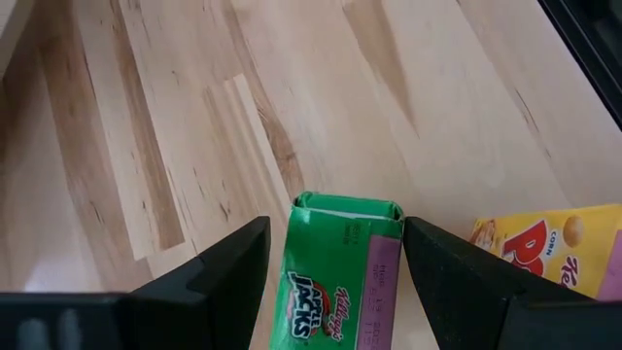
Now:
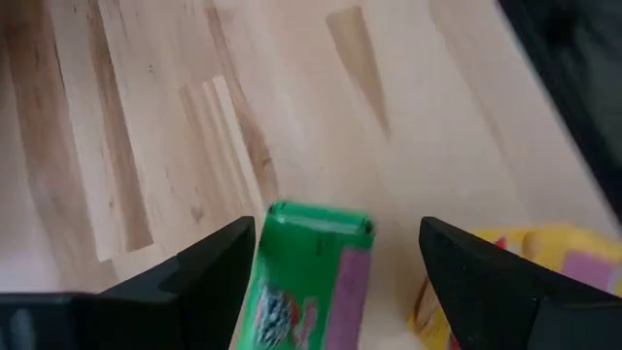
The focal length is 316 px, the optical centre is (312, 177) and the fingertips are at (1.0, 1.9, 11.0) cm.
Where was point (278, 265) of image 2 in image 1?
[307, 256]
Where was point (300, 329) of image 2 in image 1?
[333, 318]
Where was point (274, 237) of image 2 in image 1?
[301, 228]
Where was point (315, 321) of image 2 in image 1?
[347, 310]
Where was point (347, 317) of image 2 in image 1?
[380, 307]
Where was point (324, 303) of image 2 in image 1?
[355, 293]
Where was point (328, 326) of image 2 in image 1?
[361, 315]
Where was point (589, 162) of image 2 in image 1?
out of view
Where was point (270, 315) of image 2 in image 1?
[303, 305]
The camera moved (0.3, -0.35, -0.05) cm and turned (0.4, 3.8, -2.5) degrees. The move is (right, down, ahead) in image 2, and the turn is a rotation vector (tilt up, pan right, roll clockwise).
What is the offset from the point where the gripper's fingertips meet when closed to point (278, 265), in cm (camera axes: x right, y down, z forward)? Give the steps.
Match in image 1: (307, 256)
Lens distortion: small
With the camera's turn undone = (307, 256) rotated by (-0.4, -3.8, 2.5) degrees = (282, 258)
Parallax in y = 258 - 265 = -7 px, too small to triangulate
Depth by eye ≈ 9.9 cm
Right of the camera = (x - centre x) · depth / focal length = (278 - 312) · 9.9 / 316 = -1.1 cm
Down from the camera = (y - centre y) · depth / focal length = (265 - 177) · 9.9 / 316 = 2.8 cm
From the fingertips = (right, down, depth) - fingertips = (-1.1, 2.8, 9.9) - (1.0, 1.9, 11.0) = (-2.1, 0.9, -1.1) cm
Between the fingers? maybe
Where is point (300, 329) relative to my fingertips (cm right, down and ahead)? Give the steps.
Match in image 1: (333, 318)
Lens distortion: small
With the camera's turn undone = (333, 318) rotated by (-0.4, -3.8, 2.5) degrees = (306, 321)
Parallax in y = 321 - 329 = -8 px, too small to triangulate
Depth by eye ≈ 9.7 cm
Right of the camera = (x - centre x) · depth / focal length = (300 - 312) · 9.7 / 316 = -0.4 cm
Down from the camera = (y - centre y) · depth / focal length = (329 - 177) · 9.7 / 316 = 4.7 cm
From the fingertips = (right, down, depth) - fingertips = (-0.4, 4.7, 9.7) - (1.0, 1.9, 11.0) = (-1.4, 2.8, -1.3) cm
Between the fingers? no
